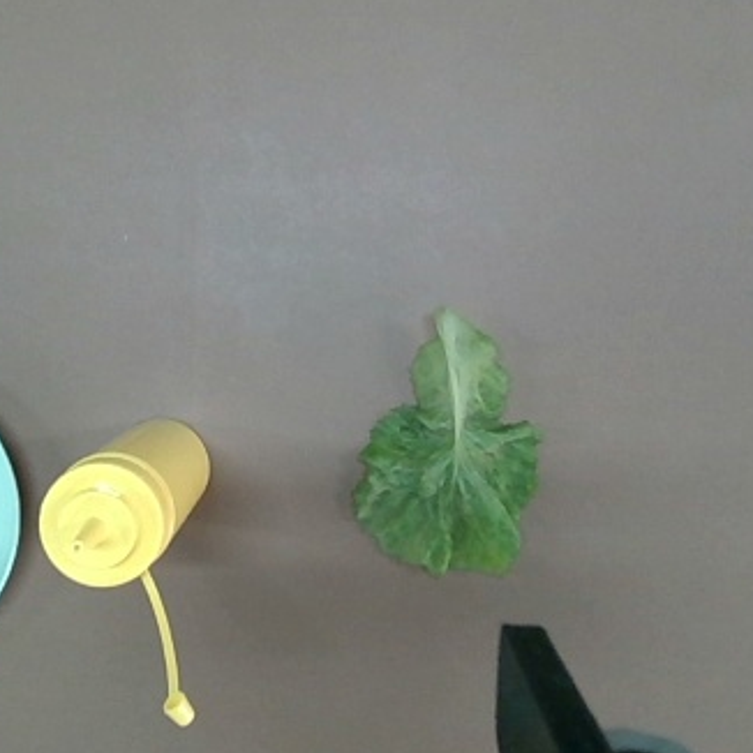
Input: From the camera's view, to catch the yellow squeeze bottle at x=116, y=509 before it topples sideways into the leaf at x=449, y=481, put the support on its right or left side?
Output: right
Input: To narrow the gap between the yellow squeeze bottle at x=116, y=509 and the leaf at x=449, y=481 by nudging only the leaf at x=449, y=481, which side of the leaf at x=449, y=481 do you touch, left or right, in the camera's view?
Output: right
